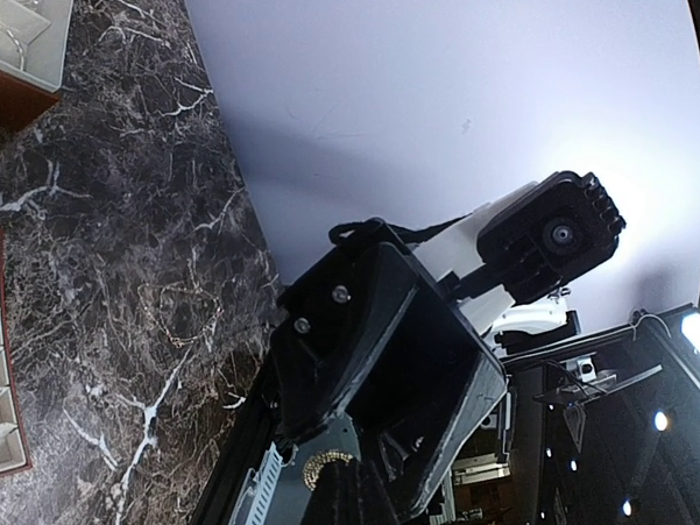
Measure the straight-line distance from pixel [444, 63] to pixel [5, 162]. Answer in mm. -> 642 mm
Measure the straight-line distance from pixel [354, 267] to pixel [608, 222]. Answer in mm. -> 99 mm
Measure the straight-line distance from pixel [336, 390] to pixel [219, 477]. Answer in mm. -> 382 mm
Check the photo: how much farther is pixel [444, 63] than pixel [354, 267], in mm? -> 466 mm
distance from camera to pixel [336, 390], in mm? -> 102 mm
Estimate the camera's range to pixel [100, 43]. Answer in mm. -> 333 mm
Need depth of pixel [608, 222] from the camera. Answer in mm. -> 127 mm
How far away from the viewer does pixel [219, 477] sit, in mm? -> 388 mm
